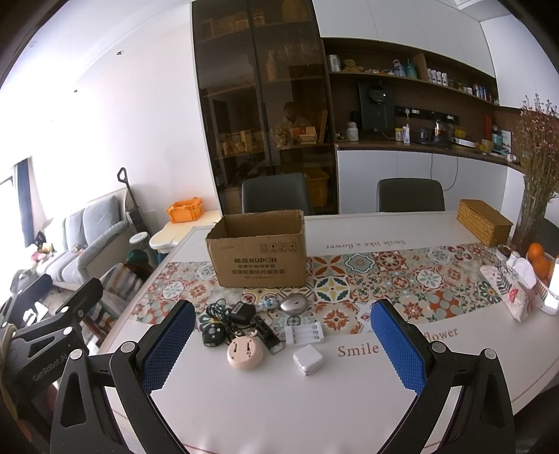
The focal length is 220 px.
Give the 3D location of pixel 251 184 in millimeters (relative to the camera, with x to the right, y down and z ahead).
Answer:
(-181, -318, 1189)

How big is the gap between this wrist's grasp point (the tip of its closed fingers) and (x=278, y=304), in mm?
383

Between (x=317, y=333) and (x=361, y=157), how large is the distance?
1098mm

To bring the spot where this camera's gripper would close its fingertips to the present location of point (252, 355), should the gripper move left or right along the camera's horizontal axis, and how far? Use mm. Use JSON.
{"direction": "left", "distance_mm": 55}

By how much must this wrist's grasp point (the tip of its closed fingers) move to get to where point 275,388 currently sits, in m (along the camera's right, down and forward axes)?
(-0.014, 0.220, 0.181)

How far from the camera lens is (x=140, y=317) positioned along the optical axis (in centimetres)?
47.9

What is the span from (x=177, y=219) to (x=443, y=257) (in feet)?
6.21

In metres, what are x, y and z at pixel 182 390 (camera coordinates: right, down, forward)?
(-0.190, 0.286, 0.303)

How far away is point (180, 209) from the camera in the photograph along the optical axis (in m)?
1.70

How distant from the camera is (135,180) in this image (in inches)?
71.98

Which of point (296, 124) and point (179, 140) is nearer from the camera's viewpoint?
point (296, 124)

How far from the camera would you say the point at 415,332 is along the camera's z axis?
0.07 m

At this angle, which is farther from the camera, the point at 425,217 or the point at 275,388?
the point at 425,217

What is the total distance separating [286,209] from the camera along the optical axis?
119.7 centimetres

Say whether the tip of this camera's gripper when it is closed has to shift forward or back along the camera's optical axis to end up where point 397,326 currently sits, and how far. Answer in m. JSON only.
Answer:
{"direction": "back", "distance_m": 0.048}

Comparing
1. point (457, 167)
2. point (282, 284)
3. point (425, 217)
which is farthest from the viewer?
point (457, 167)

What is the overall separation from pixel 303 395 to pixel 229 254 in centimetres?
35.4

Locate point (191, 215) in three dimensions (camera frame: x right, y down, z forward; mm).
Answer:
(-775, -211, 1711)

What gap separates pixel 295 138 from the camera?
1.31 m

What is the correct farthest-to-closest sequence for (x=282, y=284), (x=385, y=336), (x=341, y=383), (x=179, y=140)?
(x=179, y=140) > (x=282, y=284) > (x=341, y=383) > (x=385, y=336)

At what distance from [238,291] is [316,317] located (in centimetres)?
22.1

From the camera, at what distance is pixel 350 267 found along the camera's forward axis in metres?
0.58

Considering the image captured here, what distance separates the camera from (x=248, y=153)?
1.38 metres

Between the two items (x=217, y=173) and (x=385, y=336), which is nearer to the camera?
(x=385, y=336)

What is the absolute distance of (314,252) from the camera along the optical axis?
668 mm

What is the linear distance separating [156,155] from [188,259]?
1.58m

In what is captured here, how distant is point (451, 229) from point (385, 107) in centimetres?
111.9
